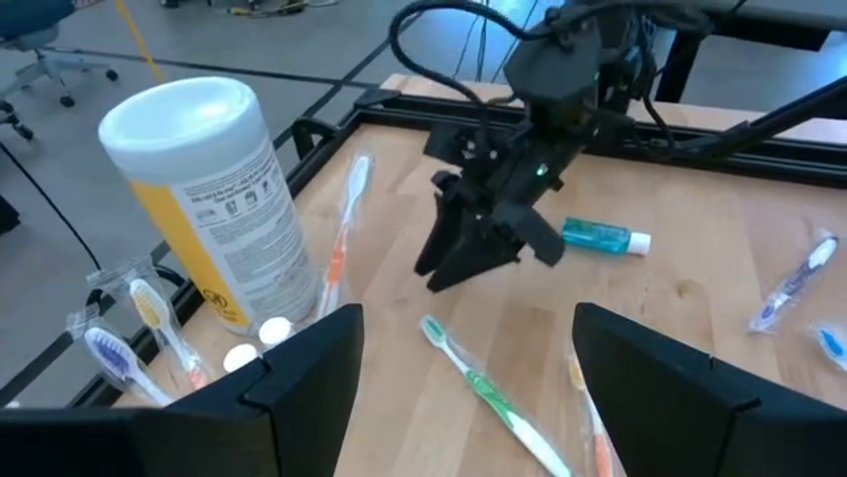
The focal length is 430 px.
How much lateral travel brings the tool tip in line with the orange-necked brush at [342, 245]?
Answer: left: 7.9cm
The orange-necked brush at [342, 245]: how far in front of the fingers, along the direction the hand points?
Answer: 22.6cm
